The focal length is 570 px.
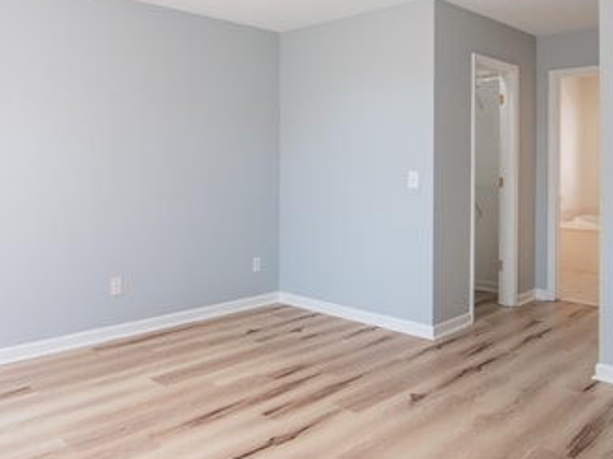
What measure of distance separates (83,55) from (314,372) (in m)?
2.57

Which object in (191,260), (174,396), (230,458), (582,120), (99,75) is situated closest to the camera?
(230,458)

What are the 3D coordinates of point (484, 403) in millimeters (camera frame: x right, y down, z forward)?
(908, 893, 3243)

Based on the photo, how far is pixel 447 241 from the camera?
4370 mm

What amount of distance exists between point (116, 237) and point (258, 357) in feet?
4.27

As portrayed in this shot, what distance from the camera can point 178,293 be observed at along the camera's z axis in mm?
4427

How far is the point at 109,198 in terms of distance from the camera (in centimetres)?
390

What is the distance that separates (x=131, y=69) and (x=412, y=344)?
9.15 feet

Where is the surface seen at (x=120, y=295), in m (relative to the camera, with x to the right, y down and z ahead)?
(-1.35, 0.47, 4.05)

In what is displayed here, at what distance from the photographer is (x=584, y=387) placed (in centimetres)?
353

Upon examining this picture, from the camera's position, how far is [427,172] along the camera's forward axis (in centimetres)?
418

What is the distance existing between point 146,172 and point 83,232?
25.8 inches

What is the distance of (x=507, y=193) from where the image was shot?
17.4 ft

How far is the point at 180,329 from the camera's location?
4.33 m

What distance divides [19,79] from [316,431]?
269cm

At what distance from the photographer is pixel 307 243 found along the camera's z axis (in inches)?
198

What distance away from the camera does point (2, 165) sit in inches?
131

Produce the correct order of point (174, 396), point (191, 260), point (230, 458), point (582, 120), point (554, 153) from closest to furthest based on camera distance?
point (230, 458), point (174, 396), point (191, 260), point (554, 153), point (582, 120)

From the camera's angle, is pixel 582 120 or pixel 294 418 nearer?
pixel 294 418

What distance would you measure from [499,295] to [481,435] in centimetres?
278

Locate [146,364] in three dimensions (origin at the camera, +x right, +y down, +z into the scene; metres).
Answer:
(-1.01, 0.83, 3.56)

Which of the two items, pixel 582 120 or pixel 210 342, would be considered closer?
pixel 210 342
